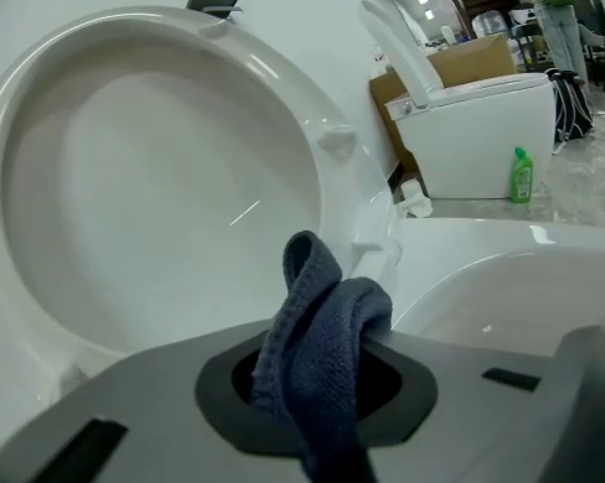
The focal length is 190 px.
If I'm looking through this camera, how far away is the raised seat near (288, 102), in inches? Just the number. Answer: 7.1
Which is the far one, the point at (352, 58) or the point at (239, 195)? Answer: point at (352, 58)
Tell me how far into the scene the point at (444, 128) sits, measured from the camera. I need it in inches. Just the number. Answer: 20.8
